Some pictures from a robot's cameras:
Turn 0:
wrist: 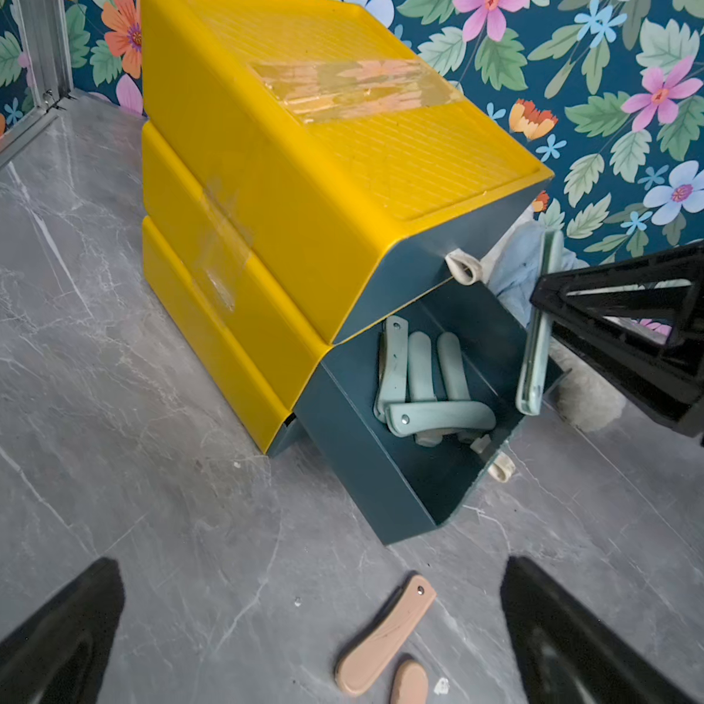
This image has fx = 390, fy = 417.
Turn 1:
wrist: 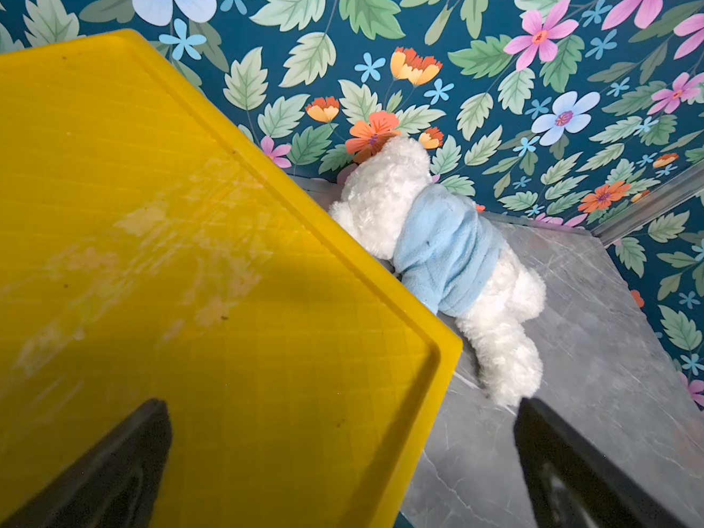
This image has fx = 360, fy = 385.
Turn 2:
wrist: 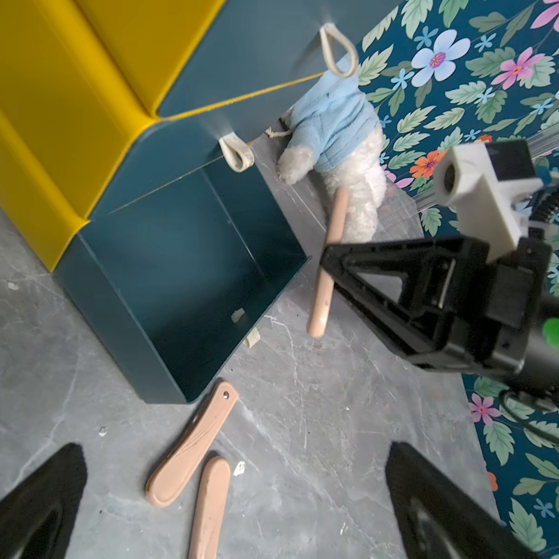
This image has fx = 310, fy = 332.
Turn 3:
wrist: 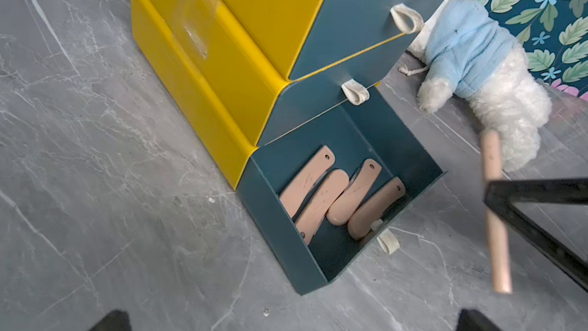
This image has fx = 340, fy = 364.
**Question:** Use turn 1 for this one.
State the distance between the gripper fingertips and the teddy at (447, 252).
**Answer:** 29.9 cm

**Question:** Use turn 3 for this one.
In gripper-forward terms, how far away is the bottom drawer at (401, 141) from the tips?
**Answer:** 28.2 cm

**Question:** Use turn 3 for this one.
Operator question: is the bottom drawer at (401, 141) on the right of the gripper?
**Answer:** Yes

